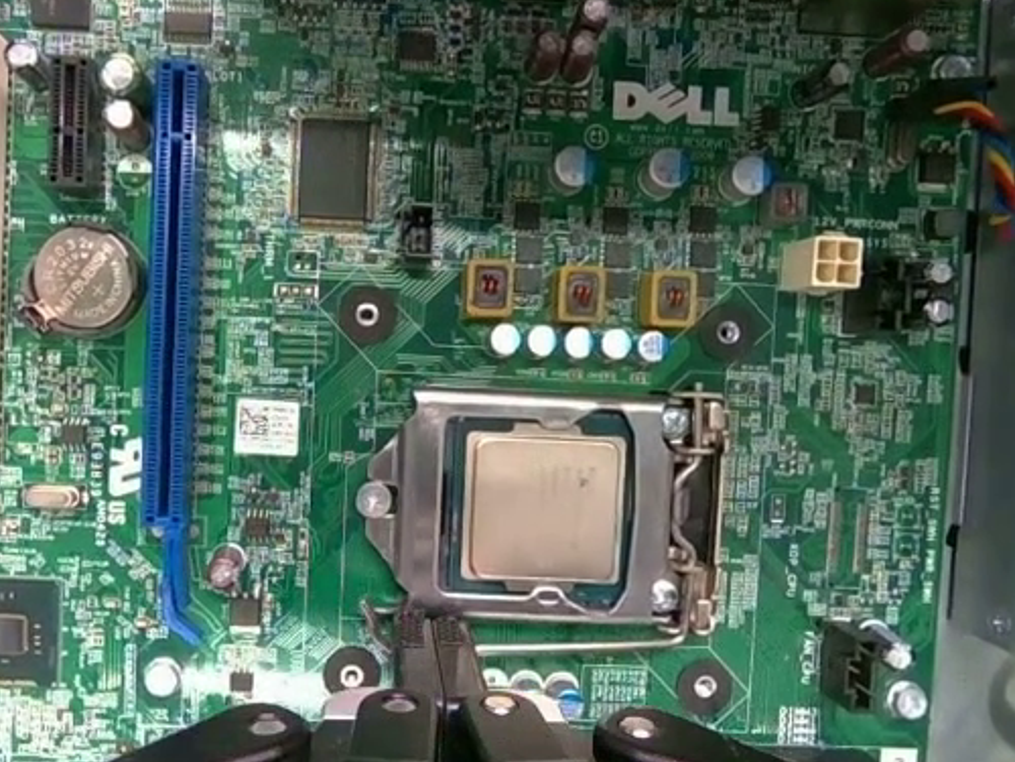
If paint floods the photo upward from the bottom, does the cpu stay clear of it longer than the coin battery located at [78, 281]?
No

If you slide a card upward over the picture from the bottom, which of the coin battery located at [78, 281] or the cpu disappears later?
The coin battery

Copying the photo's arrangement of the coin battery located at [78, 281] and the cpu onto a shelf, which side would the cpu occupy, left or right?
Right

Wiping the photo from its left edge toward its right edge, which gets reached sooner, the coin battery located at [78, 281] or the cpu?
The coin battery

